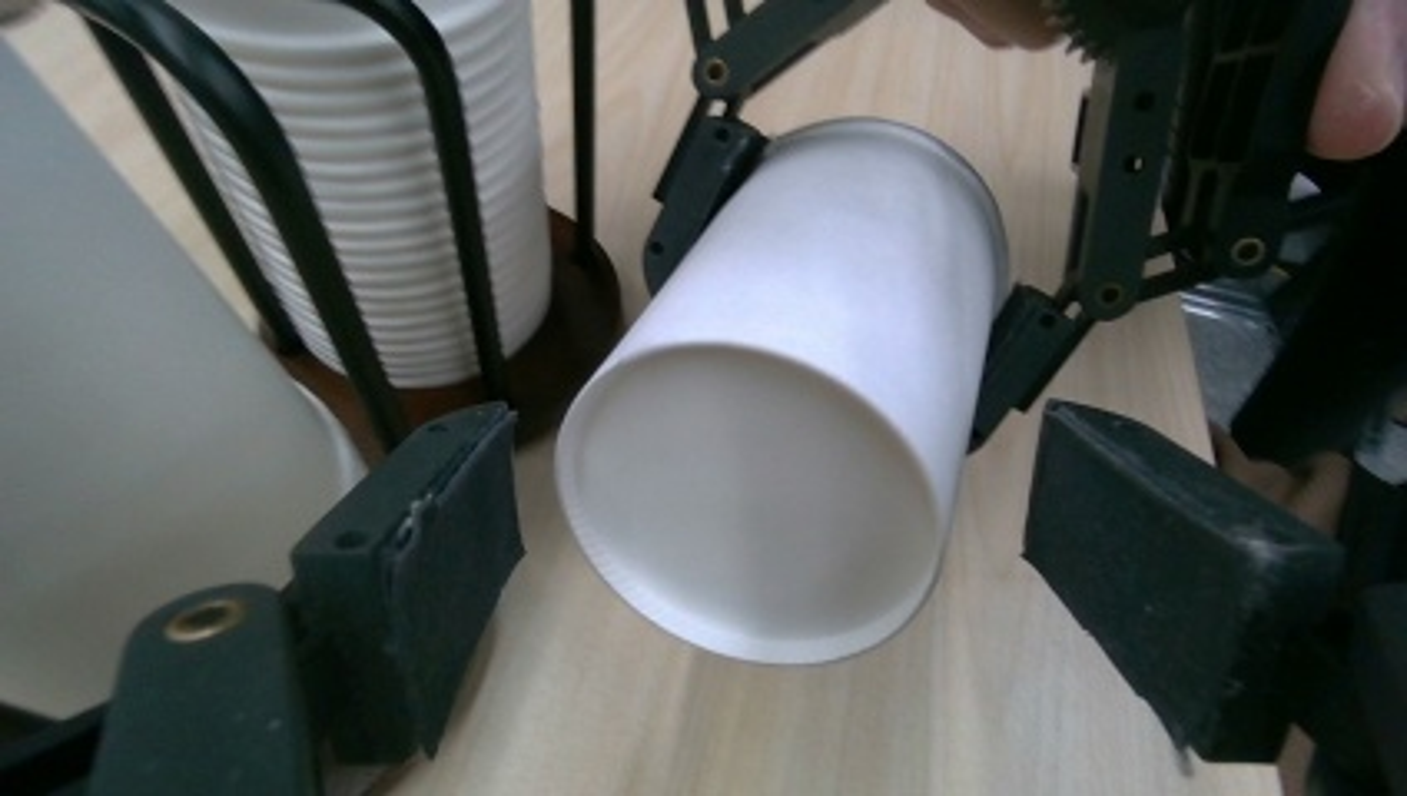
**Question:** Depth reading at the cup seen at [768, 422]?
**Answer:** 8.9 centimeters

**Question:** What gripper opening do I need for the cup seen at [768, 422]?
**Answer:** 4.7 centimeters

